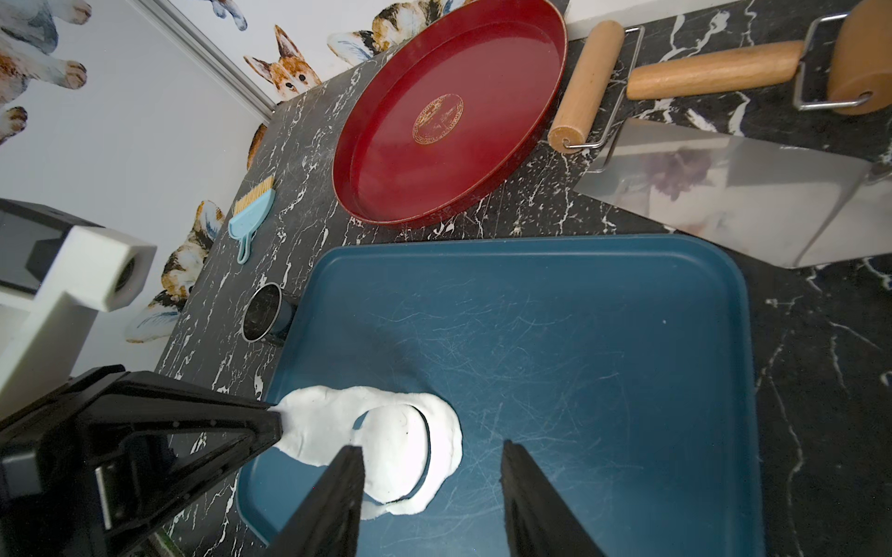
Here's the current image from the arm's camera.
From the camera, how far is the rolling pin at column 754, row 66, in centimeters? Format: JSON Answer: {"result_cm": 19.8}
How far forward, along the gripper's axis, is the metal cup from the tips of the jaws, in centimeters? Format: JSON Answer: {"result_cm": 26.2}
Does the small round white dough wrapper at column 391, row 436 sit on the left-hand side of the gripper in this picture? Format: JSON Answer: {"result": true}
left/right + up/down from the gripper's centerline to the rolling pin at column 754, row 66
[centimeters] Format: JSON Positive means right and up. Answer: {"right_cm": 20.3, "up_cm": 11.4}
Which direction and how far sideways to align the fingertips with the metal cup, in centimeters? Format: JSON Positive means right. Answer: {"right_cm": -20.0}
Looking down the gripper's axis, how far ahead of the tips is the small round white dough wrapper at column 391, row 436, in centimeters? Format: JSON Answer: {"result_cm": 10.1}
